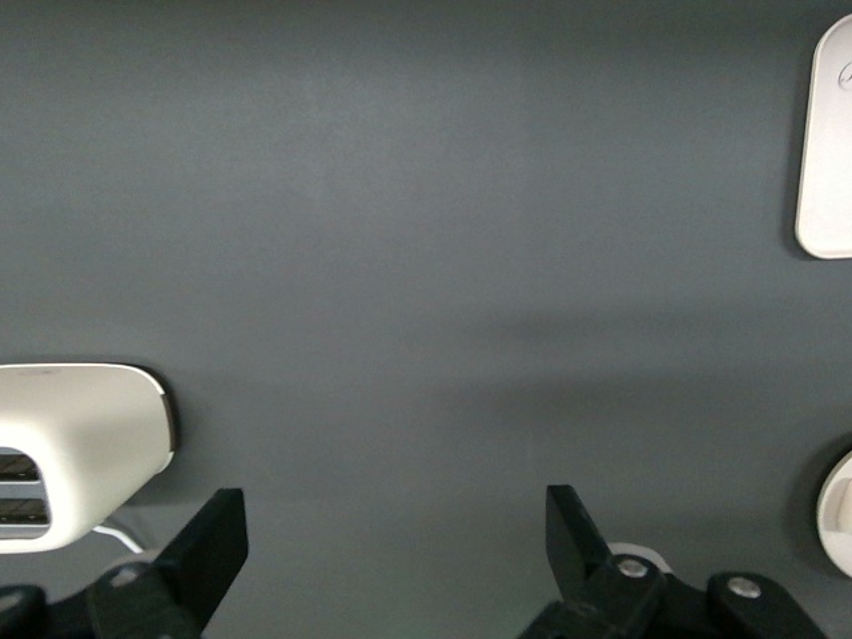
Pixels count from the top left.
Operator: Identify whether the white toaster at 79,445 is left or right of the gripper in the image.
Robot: left
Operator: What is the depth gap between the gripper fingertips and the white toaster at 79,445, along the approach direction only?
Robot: 27.3 centimetres
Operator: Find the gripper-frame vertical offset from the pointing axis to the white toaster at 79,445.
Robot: 6.6 centimetres down
